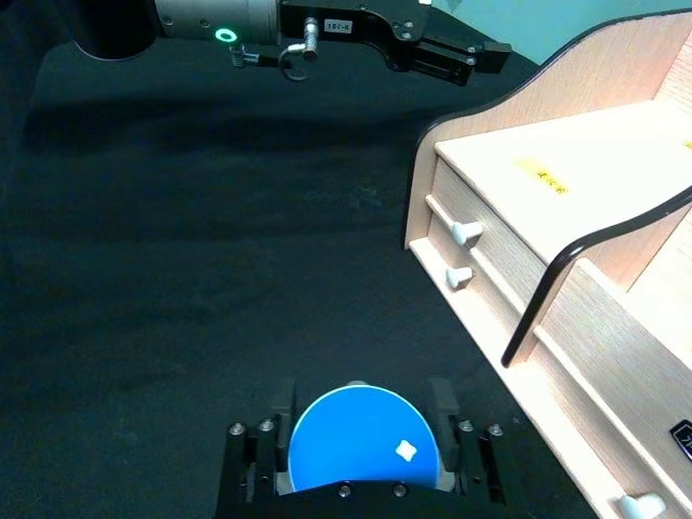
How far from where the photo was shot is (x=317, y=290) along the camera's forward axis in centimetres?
27.8

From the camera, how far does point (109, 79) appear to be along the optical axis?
501mm

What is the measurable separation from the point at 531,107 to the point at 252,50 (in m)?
0.206

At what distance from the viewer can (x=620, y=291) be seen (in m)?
0.160

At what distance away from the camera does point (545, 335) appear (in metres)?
0.201

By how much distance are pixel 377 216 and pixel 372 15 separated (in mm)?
137

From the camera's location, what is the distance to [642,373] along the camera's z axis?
15.5 cm

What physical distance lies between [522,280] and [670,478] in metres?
0.093

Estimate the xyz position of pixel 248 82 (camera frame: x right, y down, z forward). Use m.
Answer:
(-0.111, -0.208, 0.497)

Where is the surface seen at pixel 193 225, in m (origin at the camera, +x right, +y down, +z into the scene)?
(-0.113, -0.026, 0.322)

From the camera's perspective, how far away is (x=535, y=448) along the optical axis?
0.210 metres

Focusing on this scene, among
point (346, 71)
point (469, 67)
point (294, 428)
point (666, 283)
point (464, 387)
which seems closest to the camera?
point (294, 428)

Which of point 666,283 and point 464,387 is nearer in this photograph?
point 666,283

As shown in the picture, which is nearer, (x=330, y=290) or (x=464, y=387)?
(x=464, y=387)

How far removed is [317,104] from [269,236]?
21.3 cm

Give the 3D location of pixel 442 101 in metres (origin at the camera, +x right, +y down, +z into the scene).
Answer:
(0.110, -0.176, 0.470)

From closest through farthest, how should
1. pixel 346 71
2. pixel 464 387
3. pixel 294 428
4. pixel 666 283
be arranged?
pixel 294 428, pixel 666 283, pixel 464 387, pixel 346 71

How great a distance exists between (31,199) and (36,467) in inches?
9.06

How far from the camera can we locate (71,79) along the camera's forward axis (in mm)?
500

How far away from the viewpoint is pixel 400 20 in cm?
26.3

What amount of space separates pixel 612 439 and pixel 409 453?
10.7 centimetres

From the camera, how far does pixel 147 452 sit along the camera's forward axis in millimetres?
206

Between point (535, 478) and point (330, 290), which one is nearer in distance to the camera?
point (535, 478)
